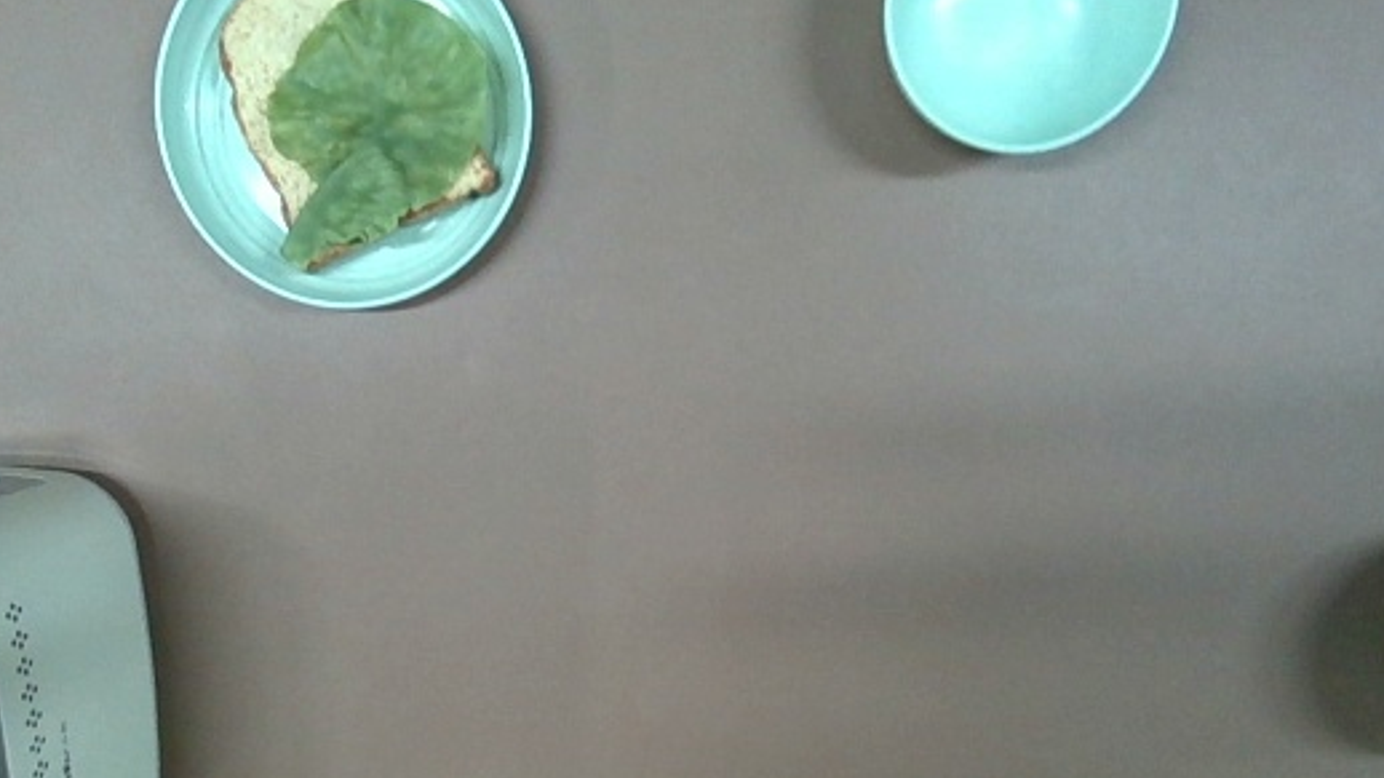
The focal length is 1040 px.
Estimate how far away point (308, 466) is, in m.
0.603
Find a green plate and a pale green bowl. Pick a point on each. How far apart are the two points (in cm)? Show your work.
Green plate: pixel (212, 161), depth ≈ 55.3 cm
Pale green bowl: pixel (1035, 14), depth ≈ 51.8 cm
Offset in the image plane ≈ 43.1 cm
Depth offset = 55.3 - 51.8 = 3.5 cm
Straight-line distance = √(offset in the image plane² + depth offset²) = √(43.1² + 3.5²) = 43.2 cm
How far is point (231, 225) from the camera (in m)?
0.557
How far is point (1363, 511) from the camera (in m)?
0.577
